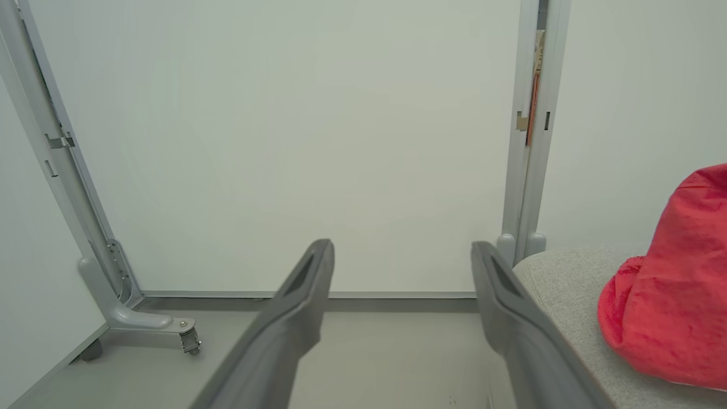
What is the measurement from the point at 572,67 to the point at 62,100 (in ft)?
3.48

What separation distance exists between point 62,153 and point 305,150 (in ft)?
1.79

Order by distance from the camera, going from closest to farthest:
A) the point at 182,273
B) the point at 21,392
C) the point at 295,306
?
the point at 295,306, the point at 21,392, the point at 182,273

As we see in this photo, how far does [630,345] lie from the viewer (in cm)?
25.6

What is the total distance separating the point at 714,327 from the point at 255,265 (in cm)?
84.9

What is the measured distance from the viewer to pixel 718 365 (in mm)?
212

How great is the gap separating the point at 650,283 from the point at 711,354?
0.230 ft

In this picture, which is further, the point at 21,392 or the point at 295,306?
the point at 21,392

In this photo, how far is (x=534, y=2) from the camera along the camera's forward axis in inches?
23.70

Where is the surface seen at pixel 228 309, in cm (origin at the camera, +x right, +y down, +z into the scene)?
(-37.5, 29.6, 97.6)

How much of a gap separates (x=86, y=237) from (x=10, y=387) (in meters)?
0.32

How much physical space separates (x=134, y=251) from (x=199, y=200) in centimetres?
25.9

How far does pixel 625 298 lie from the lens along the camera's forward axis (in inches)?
11.98

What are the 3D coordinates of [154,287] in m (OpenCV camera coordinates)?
(-0.563, 0.225, 0.955)

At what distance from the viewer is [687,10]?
55.5cm

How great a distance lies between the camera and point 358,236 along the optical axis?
0.81m

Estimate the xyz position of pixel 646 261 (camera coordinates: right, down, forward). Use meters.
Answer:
(0.267, 0.054, 0.298)

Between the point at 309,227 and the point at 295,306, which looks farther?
the point at 309,227

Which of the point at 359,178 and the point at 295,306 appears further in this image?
the point at 359,178

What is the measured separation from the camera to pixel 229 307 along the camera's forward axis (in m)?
0.99

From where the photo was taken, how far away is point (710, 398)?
0.23 meters

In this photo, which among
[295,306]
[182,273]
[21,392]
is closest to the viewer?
[295,306]

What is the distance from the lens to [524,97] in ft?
2.15
